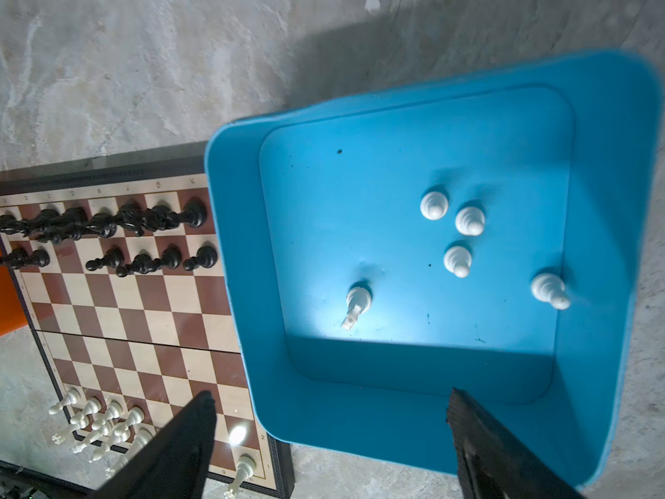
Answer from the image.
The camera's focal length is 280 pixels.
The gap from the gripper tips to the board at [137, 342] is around 247 millimeters.
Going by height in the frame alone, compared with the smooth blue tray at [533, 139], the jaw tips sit lower.
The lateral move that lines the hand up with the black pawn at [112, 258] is 177 millimeters left.
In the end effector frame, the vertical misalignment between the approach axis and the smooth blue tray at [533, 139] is 67 millimeters up.
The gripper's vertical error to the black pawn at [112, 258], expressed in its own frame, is 25 millimeters down.
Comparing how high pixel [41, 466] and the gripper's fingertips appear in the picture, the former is lower.
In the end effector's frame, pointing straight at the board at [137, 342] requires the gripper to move down.
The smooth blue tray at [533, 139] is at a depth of 150 millimeters.
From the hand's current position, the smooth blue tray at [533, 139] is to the right.
